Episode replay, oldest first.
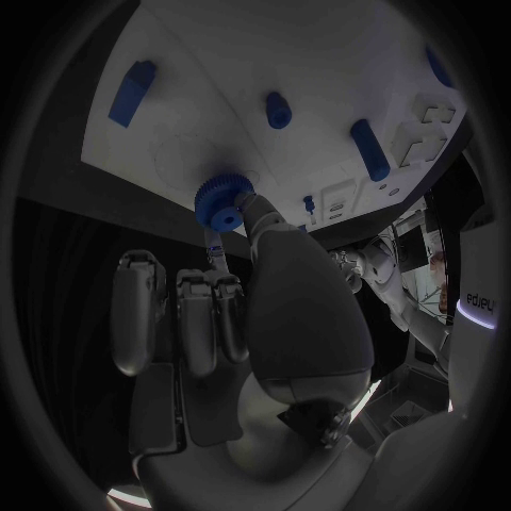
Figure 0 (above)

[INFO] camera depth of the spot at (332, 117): 2.9 inches
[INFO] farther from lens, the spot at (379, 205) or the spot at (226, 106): the spot at (379, 205)
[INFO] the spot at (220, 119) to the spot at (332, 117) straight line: 3.1 inches
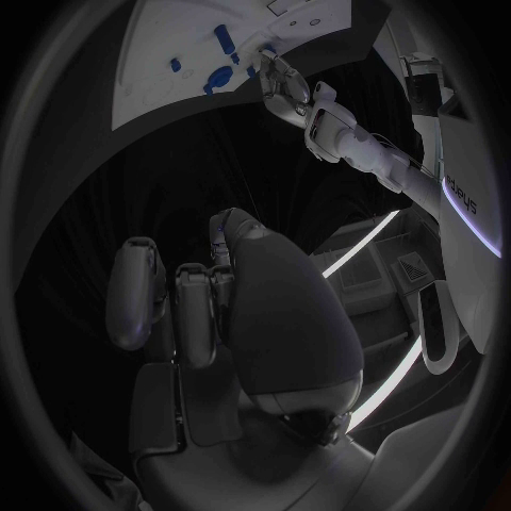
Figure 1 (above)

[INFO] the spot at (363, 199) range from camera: 40.9 inches
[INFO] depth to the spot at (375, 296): 70.3 inches
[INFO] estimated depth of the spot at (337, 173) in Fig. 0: 5.9 inches
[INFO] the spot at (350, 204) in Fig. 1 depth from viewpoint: 42.4 inches
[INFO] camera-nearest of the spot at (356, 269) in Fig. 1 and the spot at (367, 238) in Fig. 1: the spot at (367, 238) in Fig. 1
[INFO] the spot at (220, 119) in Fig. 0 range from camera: 3.2 inches
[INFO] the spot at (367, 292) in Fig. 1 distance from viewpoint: 73.4 inches
